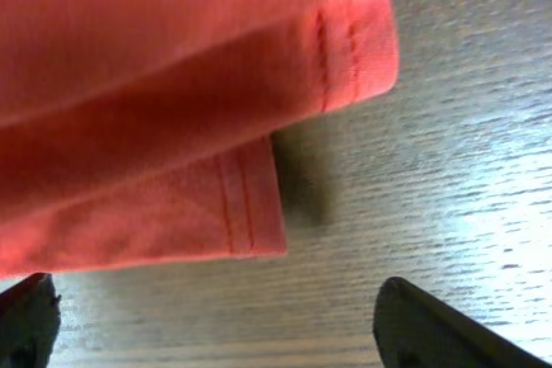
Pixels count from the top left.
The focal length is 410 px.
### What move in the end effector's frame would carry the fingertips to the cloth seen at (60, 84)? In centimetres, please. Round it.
Move the gripper 3 cm to the left, 5 cm up and 1 cm forward.

